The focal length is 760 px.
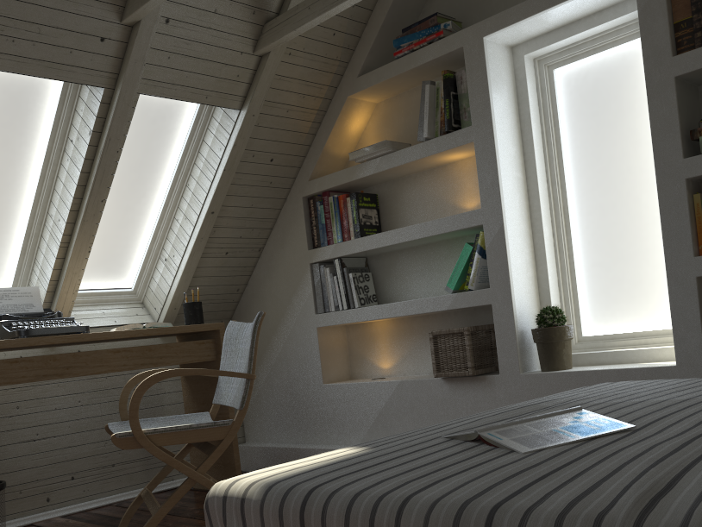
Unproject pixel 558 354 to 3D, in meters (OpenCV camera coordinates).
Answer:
(0.79, 0.35, 2.89)

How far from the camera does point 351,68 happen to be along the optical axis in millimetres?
3582

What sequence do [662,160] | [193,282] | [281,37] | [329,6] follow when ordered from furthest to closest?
[193,282], [281,37], [329,6], [662,160]

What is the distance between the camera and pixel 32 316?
3.20 meters

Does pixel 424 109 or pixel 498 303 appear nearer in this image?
pixel 498 303

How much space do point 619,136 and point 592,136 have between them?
0.12 meters

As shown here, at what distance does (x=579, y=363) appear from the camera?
300cm

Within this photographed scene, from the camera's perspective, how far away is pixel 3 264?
343cm

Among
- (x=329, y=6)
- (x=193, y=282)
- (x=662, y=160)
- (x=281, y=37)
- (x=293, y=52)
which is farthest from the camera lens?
(x=193, y=282)

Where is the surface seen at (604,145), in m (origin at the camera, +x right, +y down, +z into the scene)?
(1.01, -0.47, 3.12)

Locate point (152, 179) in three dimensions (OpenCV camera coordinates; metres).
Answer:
(-0.94, -0.39, 3.65)

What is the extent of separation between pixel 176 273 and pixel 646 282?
2159 mm

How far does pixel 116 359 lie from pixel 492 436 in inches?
90.6

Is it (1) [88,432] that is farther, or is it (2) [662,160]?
(1) [88,432]

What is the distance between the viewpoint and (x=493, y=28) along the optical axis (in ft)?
10.0

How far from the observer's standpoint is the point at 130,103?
298cm

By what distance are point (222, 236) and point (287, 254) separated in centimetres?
34

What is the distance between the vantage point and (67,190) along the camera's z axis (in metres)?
3.16

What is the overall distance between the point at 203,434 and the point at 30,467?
1.37 m

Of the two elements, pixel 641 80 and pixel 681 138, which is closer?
pixel 681 138

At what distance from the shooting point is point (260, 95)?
131 inches

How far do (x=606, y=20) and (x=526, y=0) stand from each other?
31cm

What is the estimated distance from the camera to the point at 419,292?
3.57m
